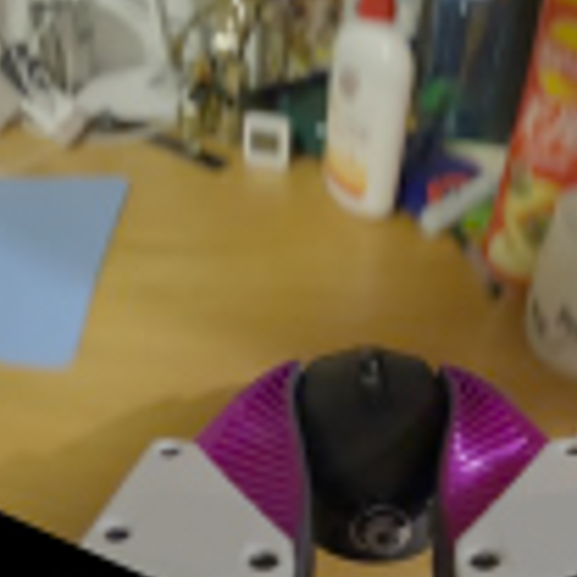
**Need depth of the surface at x=163, y=296 from the camera. Answer in a sentence.**
The surface at x=163, y=296 is at a depth of 321 millimetres.

**How far from the camera would you say the wooden desk near x=130, y=368 is? Answer in a sentence.**
From where the picture was taken, the wooden desk near x=130, y=368 is about 278 millimetres away.

**Depth to the white bottle near x=368, y=108, please. Answer in a sentence.**
The depth of the white bottle near x=368, y=108 is 323 millimetres.

**what depth is the surface at x=313, y=274 at
Answer in a sentence.**
The surface at x=313, y=274 is at a depth of 338 millimetres.

**What distance separates the surface at x=324, y=102 from the camera? Answer in a sentence.**
The camera sees the surface at x=324, y=102 at a depth of 484 millimetres.

**Quick one: depth of the surface at x=191, y=108? Answer in a sentence.**
The z-distance from the camera to the surface at x=191, y=108 is 461 millimetres.

**Compute the norm of the vector from the wooden desk near x=130, y=368 to the white bottle near x=368, y=108. Answer in a sentence.**
The 3D distance between the wooden desk near x=130, y=368 and the white bottle near x=368, y=108 comes to 237 millimetres.

**what is distance of the surface at x=219, y=202 to the camera
Answer in a sentence.**
The depth of the surface at x=219, y=202 is 398 millimetres.

